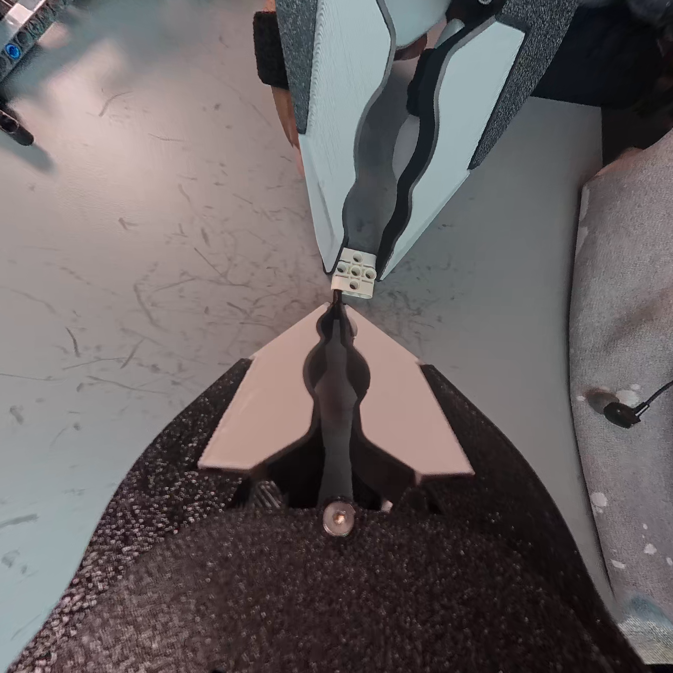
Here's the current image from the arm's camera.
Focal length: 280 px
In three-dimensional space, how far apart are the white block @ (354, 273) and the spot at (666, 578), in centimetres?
22.8 cm

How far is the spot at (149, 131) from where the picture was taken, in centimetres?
15.0 cm

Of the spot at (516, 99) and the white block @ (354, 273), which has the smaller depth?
The spot at (516, 99)

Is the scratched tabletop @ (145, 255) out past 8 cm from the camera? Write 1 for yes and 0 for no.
1

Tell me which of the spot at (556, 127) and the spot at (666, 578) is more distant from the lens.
The spot at (556, 127)

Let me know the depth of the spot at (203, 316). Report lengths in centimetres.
14.2 cm

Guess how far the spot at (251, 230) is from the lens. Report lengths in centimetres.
15.4 cm

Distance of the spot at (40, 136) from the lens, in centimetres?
13.9 cm

